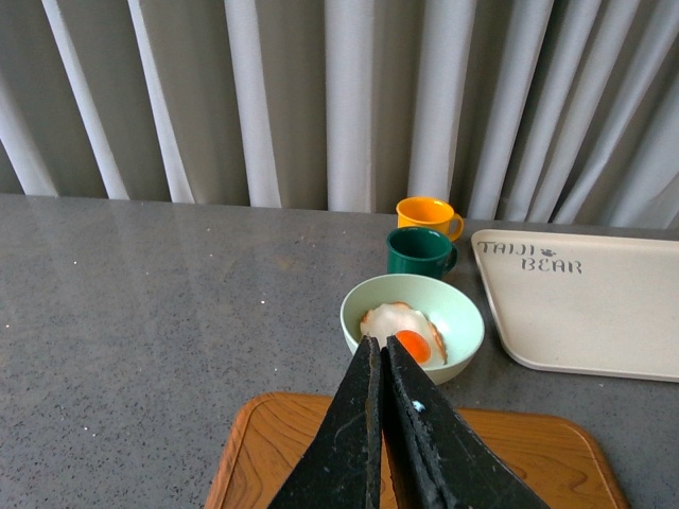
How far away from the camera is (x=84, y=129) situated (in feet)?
2.22

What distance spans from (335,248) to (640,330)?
0.37m

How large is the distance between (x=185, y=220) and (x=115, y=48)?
25.8 cm

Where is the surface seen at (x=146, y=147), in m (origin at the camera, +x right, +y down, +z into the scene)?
(-0.313, -0.183, 0.685)

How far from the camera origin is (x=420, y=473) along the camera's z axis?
6.6cm

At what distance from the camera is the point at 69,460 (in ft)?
1.06

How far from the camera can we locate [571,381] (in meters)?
0.40

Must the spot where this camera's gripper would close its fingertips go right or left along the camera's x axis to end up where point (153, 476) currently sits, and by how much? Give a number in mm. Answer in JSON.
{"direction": "left", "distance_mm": 147}

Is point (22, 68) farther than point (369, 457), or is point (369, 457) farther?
point (22, 68)

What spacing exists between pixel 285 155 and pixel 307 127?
54 mm

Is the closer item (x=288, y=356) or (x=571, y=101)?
(x=288, y=356)

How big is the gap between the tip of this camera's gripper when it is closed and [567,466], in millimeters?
300

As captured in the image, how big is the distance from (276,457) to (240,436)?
0.04 meters

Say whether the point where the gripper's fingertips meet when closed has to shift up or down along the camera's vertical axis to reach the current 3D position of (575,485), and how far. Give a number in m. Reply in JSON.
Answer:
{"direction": "down", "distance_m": 0.141}

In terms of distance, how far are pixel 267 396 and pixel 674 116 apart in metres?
0.63

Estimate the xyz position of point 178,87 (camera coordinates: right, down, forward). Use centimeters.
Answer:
(-22.3, -24.0, 58.4)

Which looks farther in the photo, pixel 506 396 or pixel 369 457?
pixel 506 396

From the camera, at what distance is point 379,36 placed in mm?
525

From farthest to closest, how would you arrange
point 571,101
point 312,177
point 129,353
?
point 312,177
point 571,101
point 129,353

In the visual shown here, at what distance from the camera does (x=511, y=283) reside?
20.85 inches

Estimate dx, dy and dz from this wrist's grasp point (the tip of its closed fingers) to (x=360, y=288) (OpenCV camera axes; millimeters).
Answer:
(12, 7, 322)

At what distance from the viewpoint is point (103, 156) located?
660mm

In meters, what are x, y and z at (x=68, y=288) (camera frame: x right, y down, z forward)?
(-0.329, 0.035, 0.510)

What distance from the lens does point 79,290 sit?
0.51 meters

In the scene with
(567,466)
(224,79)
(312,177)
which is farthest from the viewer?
(312,177)

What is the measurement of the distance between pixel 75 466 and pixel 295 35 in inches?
21.14

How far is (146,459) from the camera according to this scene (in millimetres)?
324
